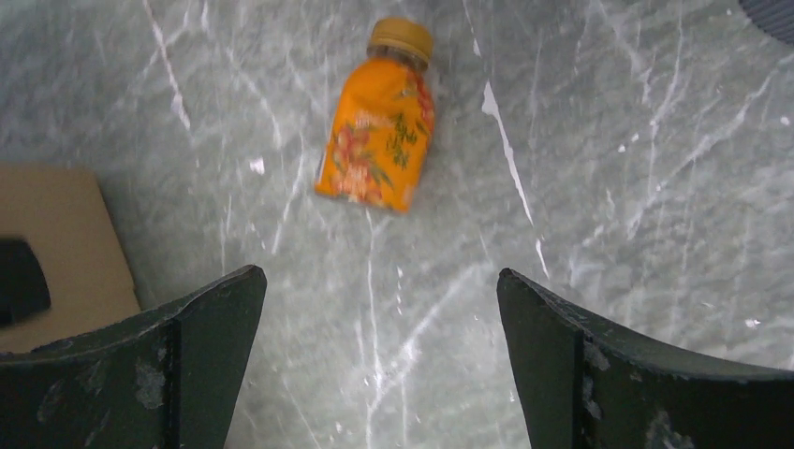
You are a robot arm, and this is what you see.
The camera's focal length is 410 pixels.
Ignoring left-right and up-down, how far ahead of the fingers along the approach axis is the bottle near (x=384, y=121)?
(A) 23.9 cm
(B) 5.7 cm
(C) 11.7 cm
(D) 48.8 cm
(C)
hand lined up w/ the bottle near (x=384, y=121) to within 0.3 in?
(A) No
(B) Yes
(A)
